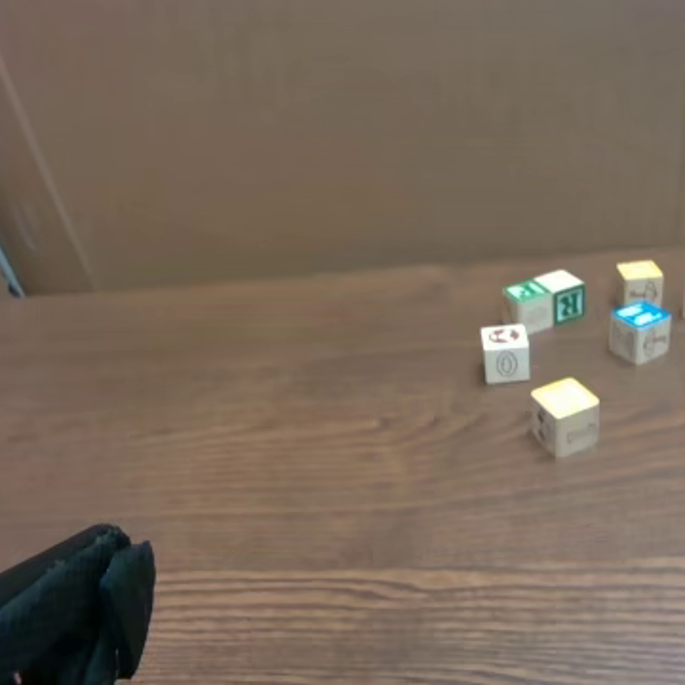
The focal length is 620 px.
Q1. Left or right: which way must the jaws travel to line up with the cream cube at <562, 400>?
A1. right

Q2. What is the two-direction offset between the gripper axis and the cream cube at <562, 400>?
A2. 0.072 meters right, 0.110 meters down

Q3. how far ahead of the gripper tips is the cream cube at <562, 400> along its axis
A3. around 0.229 meters

